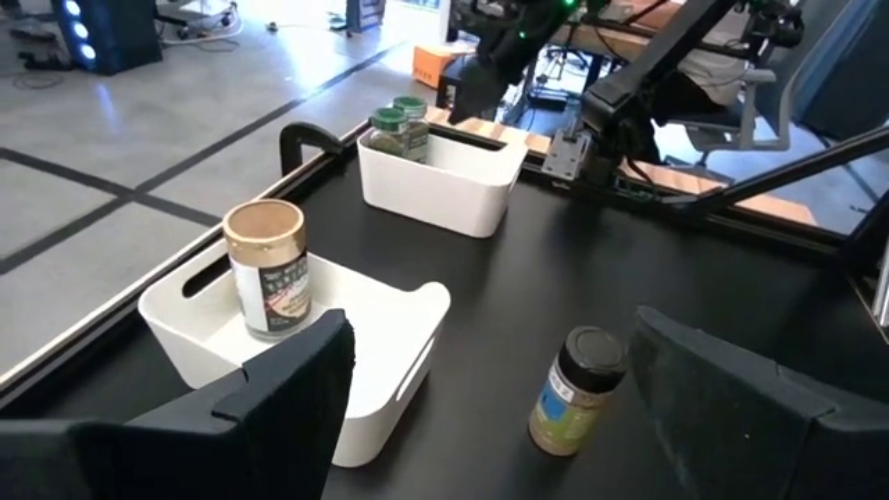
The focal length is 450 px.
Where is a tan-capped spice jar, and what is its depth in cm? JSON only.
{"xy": [264, 224], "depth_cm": 35.5}
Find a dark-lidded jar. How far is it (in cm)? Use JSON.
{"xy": [386, 139], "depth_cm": 55.5}
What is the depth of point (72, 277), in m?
1.54
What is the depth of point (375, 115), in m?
0.55
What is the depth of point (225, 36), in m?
3.85
